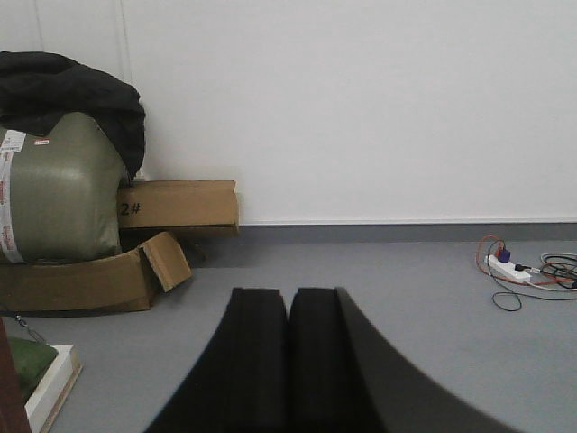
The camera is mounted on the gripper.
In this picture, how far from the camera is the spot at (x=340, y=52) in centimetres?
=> 191
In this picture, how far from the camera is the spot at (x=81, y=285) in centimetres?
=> 160
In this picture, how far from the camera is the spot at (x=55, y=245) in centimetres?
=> 153
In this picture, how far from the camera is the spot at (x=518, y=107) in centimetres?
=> 202
